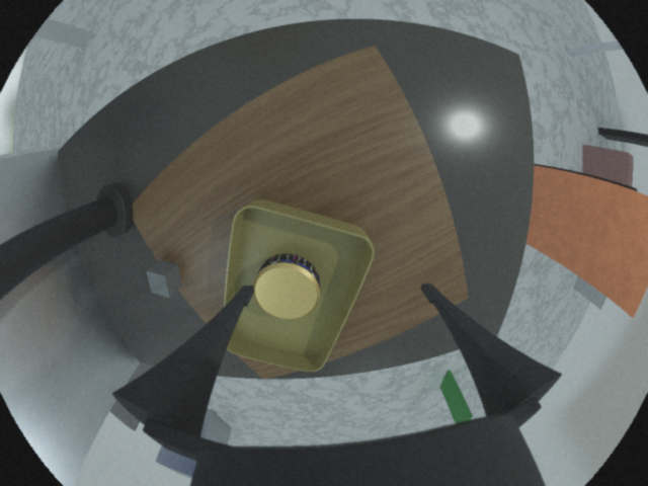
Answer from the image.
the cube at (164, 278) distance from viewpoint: 26 cm
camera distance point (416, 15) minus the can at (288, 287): 44 cm
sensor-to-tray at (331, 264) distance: 29 cm
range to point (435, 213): 27 cm
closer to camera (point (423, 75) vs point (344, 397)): point (423, 75)
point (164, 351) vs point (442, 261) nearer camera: point (442, 261)
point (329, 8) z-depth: 71 cm
